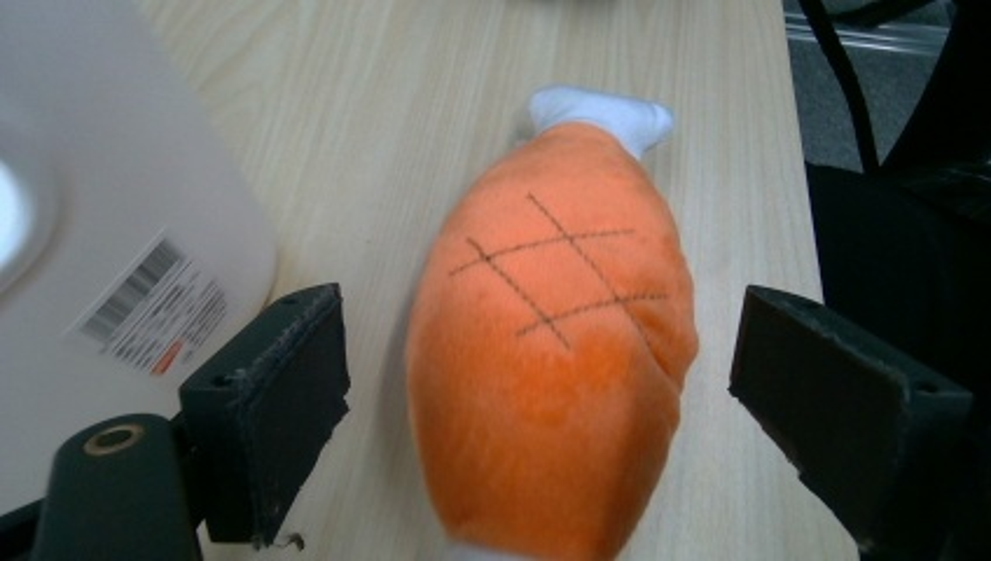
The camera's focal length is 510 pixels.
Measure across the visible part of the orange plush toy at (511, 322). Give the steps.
Real span ≈ 7.2 cm
Edges: (412, 322), (692, 322)
Apparent span = 692 - 412 = 280 px
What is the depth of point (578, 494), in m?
0.11
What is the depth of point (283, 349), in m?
0.07
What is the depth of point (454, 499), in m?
0.11
